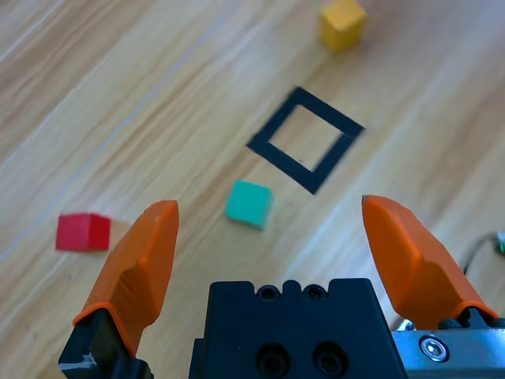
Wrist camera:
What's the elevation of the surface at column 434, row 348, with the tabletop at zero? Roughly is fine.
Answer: 27 centimetres
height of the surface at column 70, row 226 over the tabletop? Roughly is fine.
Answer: 4 centimetres
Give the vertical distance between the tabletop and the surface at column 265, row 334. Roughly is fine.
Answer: 27 centimetres
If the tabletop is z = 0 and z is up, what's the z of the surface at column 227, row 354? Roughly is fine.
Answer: 28 centimetres
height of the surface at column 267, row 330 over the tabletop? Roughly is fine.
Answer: 27 centimetres
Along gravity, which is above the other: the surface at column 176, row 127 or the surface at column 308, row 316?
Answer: The surface at column 308, row 316
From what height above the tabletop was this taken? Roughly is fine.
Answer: 35 centimetres
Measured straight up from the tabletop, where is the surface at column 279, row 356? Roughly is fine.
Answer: 27 centimetres
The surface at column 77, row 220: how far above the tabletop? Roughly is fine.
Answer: 4 centimetres
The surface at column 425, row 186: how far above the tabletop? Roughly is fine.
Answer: 0 centimetres
